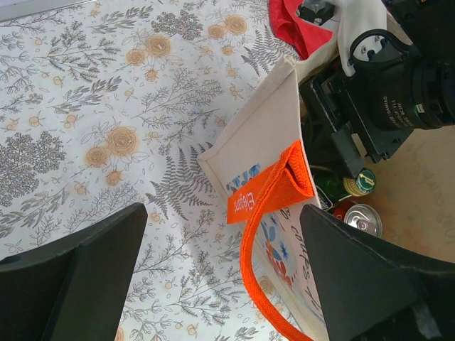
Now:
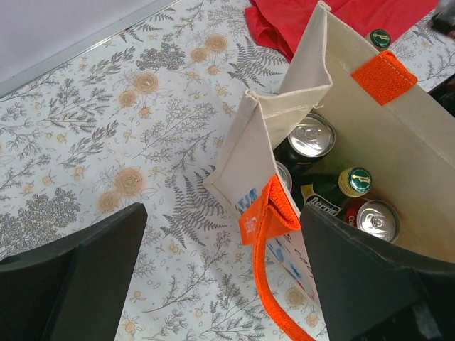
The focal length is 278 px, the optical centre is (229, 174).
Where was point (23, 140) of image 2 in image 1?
[15, 73]
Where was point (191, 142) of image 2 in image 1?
[192, 115]
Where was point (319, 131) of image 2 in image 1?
hidden
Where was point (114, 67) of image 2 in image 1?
[128, 22]
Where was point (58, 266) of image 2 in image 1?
on the gripper
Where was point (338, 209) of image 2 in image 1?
[331, 206]
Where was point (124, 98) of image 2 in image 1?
[132, 55]
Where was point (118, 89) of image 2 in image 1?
[128, 45]
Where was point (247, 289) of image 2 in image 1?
[220, 270]
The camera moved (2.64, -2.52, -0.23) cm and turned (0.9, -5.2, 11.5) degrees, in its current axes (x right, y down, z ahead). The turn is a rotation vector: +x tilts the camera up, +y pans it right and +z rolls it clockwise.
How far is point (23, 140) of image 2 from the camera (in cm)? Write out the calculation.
Same point in image 1: (15, 73)
Lens distortion: small
Without the rotation = (15, 73) rotated by (-0.9, 5.2, -11.5) degrees = (39, 123)
Parallax in y = 123 - 140 = -17 px
Pixels from centre = 123 - 174 = -51 px
Depth = (focal length × move down - pixels from centre × move ahead) / parallax = (278 × (-2.52) - (-51) × (-0.23)) / (-17) = (-700.56 - 11.73) / (-17) = -712.29 / (-17) = 41.9 cm
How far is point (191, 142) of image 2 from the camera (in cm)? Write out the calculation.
Same point in image 1: (192, 115)
Lens distortion: small
Without the rotation = (192, 115) rotated by (-0.9, 5.2, -11.5) degrees = (207, 126)
Parallax in x = 207 - 191 = 16 px
Pixels from centre = 207 - 229 = -22 px
Depth = (focal length × move right - pixels from centre × move ahead) / parallax = (278 × 2.64 - (-22) × (-0.23)) / 16 = (733.92 - 5.06) / 16 = 728.86 / 16 = 45.6 cm
